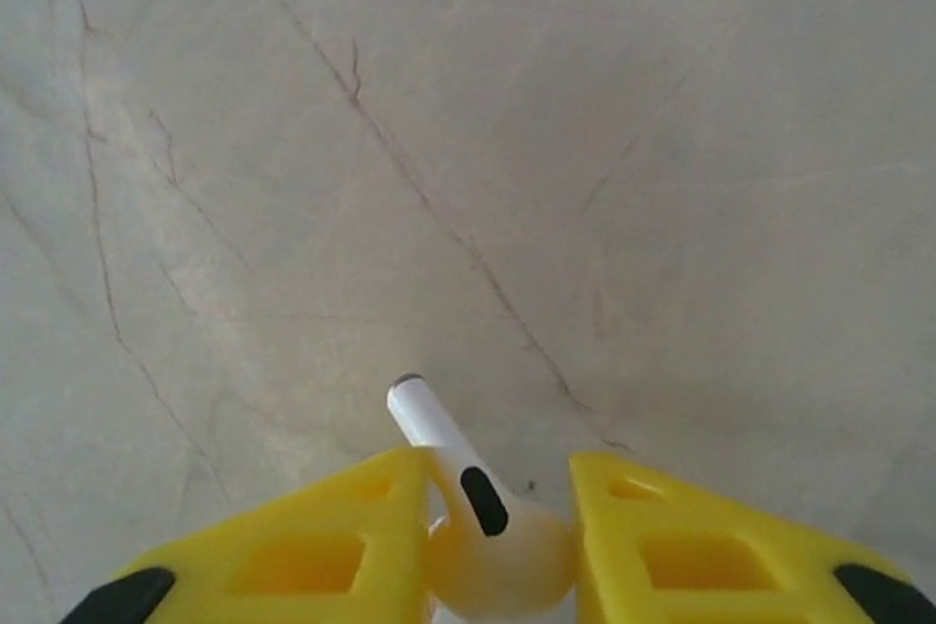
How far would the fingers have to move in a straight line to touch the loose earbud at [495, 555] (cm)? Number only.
0.8
